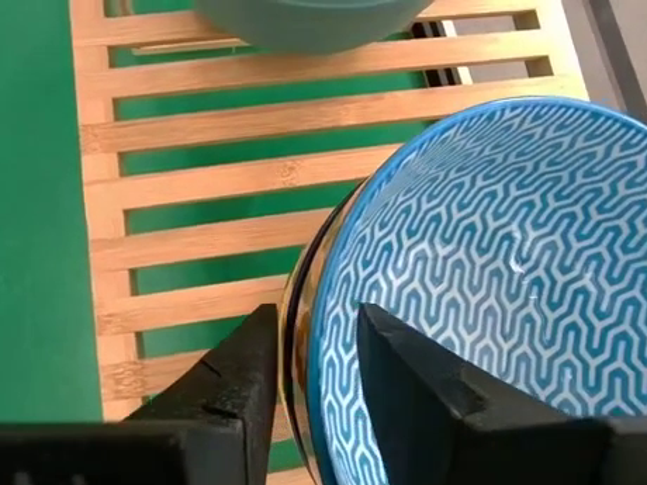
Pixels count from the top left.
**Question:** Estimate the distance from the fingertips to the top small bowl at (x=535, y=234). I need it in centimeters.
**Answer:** 9.2 cm

